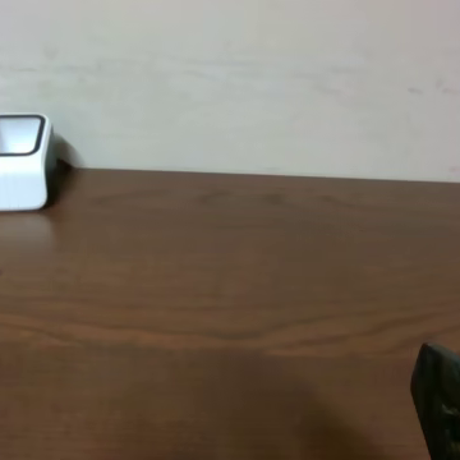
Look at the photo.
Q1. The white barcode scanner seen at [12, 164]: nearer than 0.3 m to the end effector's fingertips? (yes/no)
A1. No

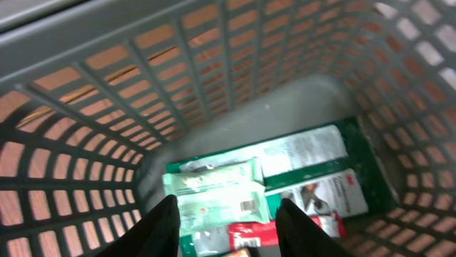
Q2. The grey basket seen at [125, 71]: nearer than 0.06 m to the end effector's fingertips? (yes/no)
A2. No

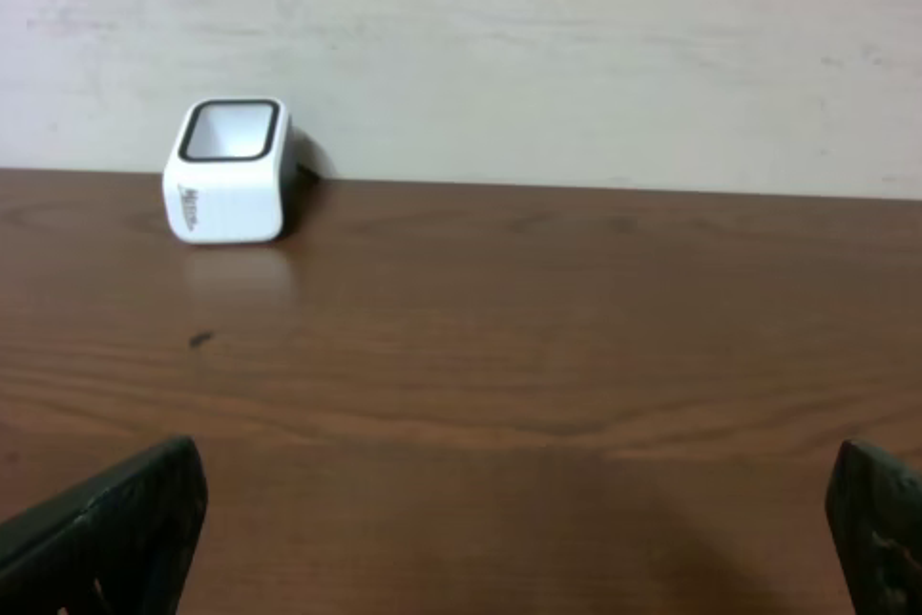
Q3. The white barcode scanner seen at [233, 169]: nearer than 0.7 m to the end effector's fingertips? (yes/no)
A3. Yes

